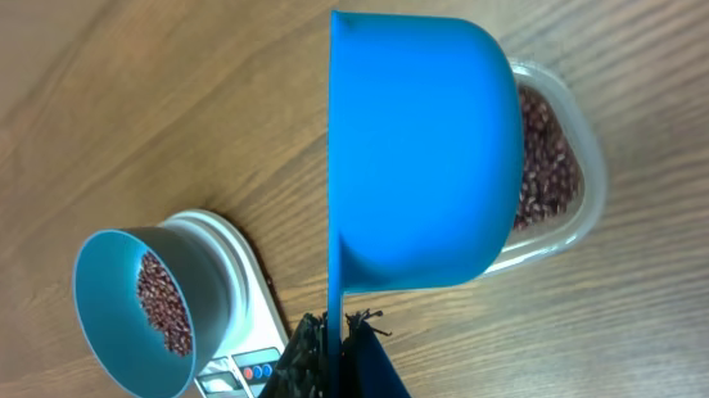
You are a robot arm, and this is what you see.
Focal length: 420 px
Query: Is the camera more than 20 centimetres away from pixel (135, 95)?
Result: Yep.
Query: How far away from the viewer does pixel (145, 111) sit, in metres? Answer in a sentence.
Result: In camera coordinates, pixel (145, 111) has a depth of 0.465 metres.
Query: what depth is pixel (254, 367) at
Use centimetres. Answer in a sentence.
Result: In this image, the depth of pixel (254, 367) is roughly 43.7 centimetres.
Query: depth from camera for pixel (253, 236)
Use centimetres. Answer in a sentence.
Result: Pixel (253, 236) lies at roughly 42.8 centimetres from the camera.
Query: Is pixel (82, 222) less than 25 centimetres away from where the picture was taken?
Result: Nope.
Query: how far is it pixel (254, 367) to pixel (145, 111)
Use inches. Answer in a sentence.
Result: As the crow flies, pixel (254, 367) to pixel (145, 111) is 12.1 inches.
